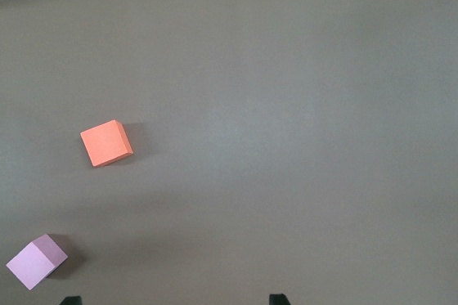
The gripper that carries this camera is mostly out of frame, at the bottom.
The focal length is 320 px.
1. What is the current distance between the fingertips and the orange block at (106, 143)? (Unit: cm) No need to be exact. Leave out the unit.
40
2. Where does the pink block at (37, 261) sit laterally compared with the fingertips? (Unit: cm) No need to be exact.
25 to the left
3. Please tell me the depth of the pink block at (37, 261) as seen from the camera. (Unit: cm) No need to be exact. Leave out the unit.
52
